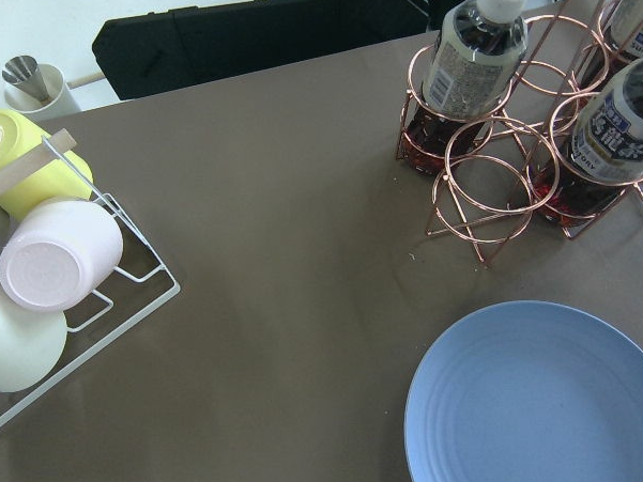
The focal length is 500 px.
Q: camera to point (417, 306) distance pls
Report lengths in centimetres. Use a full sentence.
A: The z-distance from the camera to point (417, 306) is 46.4 centimetres.
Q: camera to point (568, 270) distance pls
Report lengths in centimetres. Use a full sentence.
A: The z-distance from the camera to point (568, 270) is 47.2 centimetres.
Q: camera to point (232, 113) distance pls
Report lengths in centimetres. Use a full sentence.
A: The z-distance from the camera to point (232, 113) is 55.3 centimetres.
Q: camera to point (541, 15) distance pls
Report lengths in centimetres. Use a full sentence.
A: The z-distance from the camera to point (541, 15) is 57.0 centimetres.
